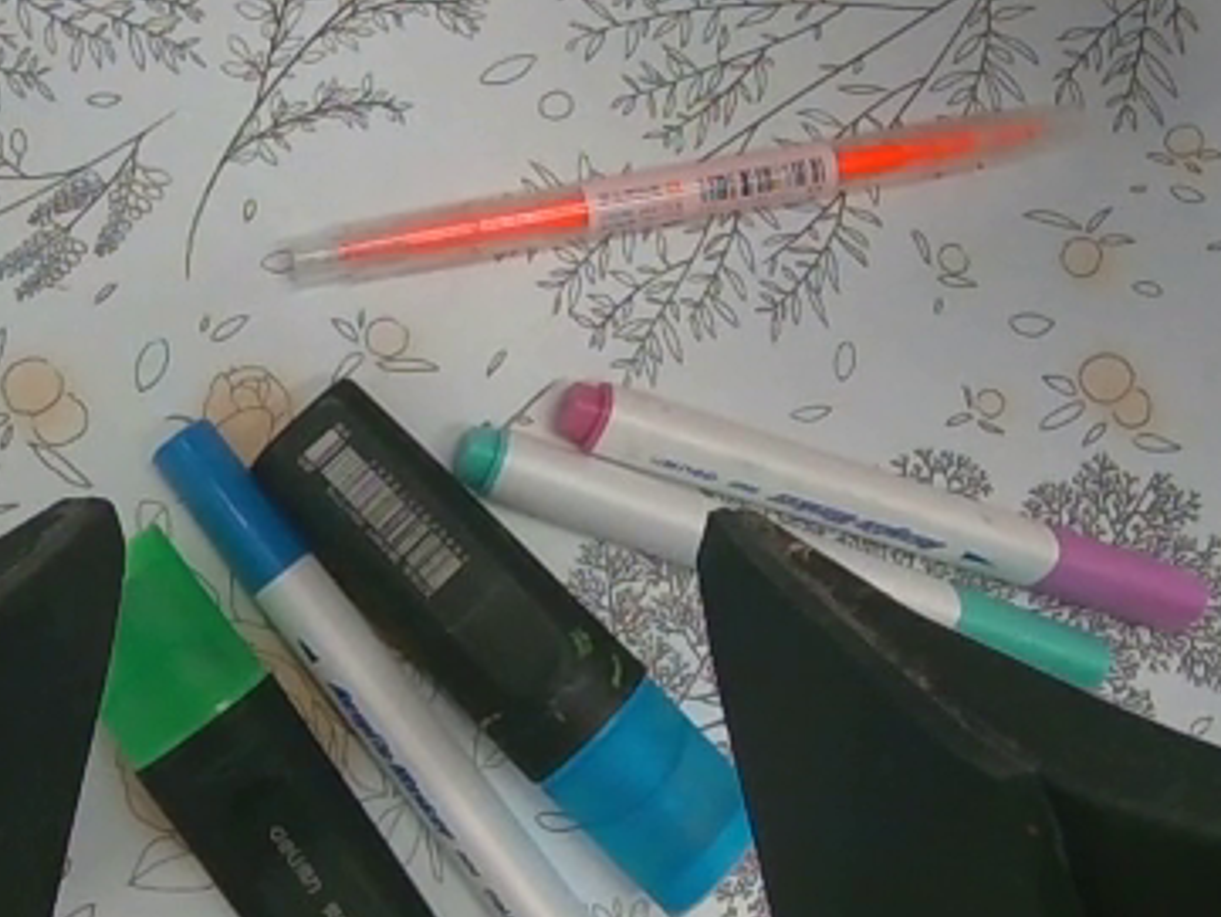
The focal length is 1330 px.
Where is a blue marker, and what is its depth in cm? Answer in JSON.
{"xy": [316, 617], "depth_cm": 22.6}
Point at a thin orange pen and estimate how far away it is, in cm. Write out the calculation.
Pixel: (803, 174)
Endpoints: (284, 262), (1058, 129)
Size in pixels = √((1058 - 284)² + (262 - 129)²) = 785 px
Physical size ≈ 15.4 cm
Distance = focal length · physical size / size in pixels = 1330 · 15.4 / 785 = 26.1 cm
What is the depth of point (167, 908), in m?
0.23
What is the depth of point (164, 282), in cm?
24.1
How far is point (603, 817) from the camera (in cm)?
22.2
